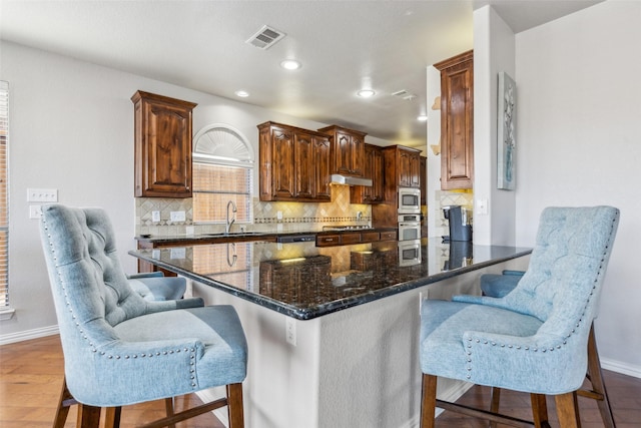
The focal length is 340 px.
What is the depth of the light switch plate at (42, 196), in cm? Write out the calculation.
Opposite edges: (26, 195), (58, 195)
Actual size ≈ 28.9 cm
Size in pixels = 58 − 26 = 32 px
Distance from the camera = focal length × actual size ÷ size in pixels = 340 × 28.9 ÷ 32 = 307.1 cm
